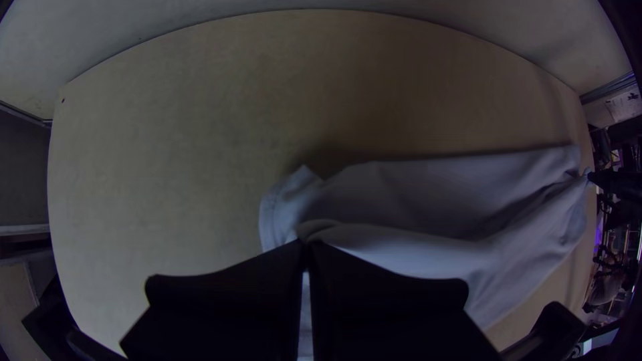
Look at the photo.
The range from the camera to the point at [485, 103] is 8.3 inches.
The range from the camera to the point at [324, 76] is 7.3 inches.
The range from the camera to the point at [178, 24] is 7.4 inches.
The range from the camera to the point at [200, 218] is 6.5 inches.
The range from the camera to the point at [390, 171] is 6.8 inches.
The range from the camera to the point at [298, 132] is 7.0 inches.
